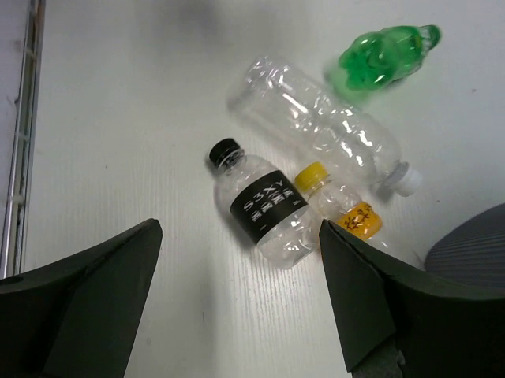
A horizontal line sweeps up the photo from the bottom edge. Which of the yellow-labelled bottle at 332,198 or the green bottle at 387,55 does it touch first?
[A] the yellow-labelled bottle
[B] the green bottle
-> A
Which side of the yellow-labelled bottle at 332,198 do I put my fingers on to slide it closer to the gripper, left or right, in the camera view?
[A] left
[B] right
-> B
